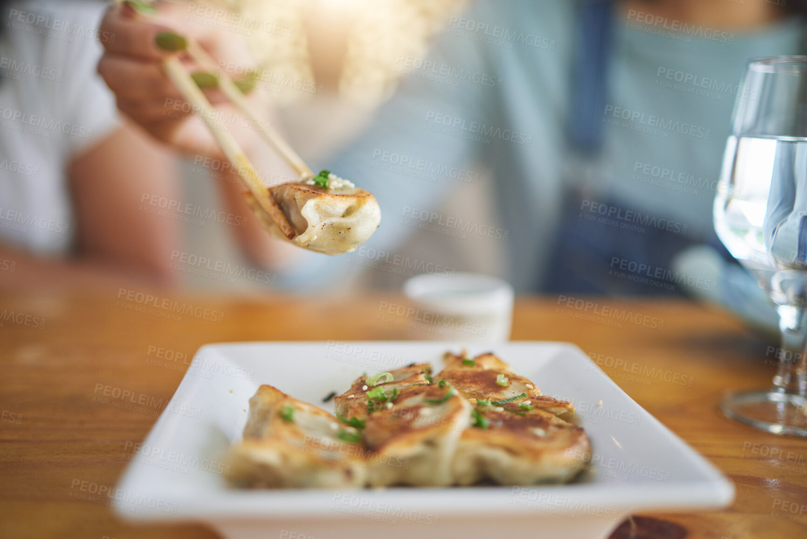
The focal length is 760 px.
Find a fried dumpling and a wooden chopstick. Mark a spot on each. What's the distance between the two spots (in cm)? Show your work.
Fried dumpling: pixel (495, 381), depth ≈ 37.1 cm
Wooden chopstick: pixel (228, 144), depth ≈ 38.5 cm
Offset in the image plane ≈ 17.8 cm
Depth offset = 38.5 - 37.1 = 1.4 cm
Straight-line distance = sqrt(offset in the image plane^2 + depth offset^2) = sqrt(17.8^2 + 1.4^2) = 17.9 cm
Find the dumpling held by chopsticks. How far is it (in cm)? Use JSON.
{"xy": [324, 213], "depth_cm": 37.3}
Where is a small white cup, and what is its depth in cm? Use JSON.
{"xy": [461, 307], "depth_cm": 49.1}
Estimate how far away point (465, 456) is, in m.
0.300
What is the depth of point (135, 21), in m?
0.495
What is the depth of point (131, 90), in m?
0.532
